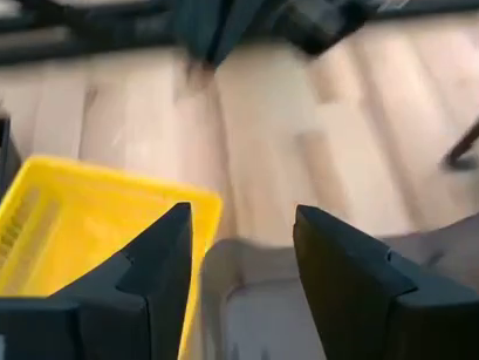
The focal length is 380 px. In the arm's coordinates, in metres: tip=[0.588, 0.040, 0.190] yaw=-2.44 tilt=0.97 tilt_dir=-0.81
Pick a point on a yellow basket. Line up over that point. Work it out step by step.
Yellow basket: pixel (77, 206)
Going straight down, the gripper lands at: (248, 329)
Gap right in the picture ~ -0.134 m
Gap up in the picture ~ 0.091 m
Picture right, in the arm's axes = (cos(yaw), sin(yaw)) = (cos(-2.44), sin(-2.44)) = (-0.764, -0.645)
Picture up, in the arm's axes = (-sin(yaw), cos(yaw)) = (0.645, -0.764)
Move = gap right * picture right + gap up * picture up = -0.134 * (-0.764, -0.645) + 0.091 * (0.645, -0.764) = (0.161, 0.017) m
Goal = tip + move = (0.588, 0.040) + (0.161, 0.017) = (0.749, 0.057) m
Length of the move = sqrt(0.161**2 + 0.017**2) = 0.162 m
Already lined up (within 0.02 m)? 0.162 >= 0.02, so no
